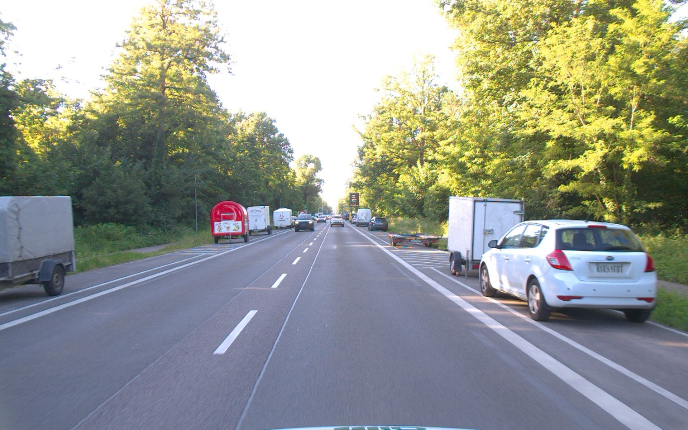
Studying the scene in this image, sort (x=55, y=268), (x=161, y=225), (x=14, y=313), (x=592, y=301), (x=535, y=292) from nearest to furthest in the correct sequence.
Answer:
(x=592, y=301) < (x=535, y=292) < (x=14, y=313) < (x=55, y=268) < (x=161, y=225)

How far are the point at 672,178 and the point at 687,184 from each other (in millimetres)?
746

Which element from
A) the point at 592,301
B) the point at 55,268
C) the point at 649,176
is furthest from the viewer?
the point at 649,176

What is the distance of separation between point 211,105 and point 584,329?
3737 cm

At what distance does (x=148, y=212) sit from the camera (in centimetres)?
3649

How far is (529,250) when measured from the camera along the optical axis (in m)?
9.41

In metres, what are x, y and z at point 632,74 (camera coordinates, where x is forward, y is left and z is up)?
(25.22, -12.33, 5.70)

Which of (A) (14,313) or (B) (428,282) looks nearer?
(A) (14,313)

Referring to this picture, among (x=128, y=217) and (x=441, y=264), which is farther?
(x=128, y=217)

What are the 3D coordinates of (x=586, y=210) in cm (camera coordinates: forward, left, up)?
(2693, -1102, 5)

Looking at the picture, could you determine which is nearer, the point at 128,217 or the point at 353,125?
the point at 128,217

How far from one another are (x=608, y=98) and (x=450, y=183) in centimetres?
2645

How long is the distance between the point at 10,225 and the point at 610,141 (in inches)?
885

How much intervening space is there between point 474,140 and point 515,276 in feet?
101

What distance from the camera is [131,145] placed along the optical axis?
1774 inches

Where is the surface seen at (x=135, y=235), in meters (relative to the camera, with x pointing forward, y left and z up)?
(34.88, 12.91, -1.37)

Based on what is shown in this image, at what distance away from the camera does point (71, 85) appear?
26.2 metres

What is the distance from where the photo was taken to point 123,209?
3542 cm

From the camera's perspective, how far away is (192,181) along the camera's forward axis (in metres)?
51.2

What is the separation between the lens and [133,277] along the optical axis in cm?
1582

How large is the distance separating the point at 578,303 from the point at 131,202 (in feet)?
107

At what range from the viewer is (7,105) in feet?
80.6

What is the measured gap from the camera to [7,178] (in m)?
26.1
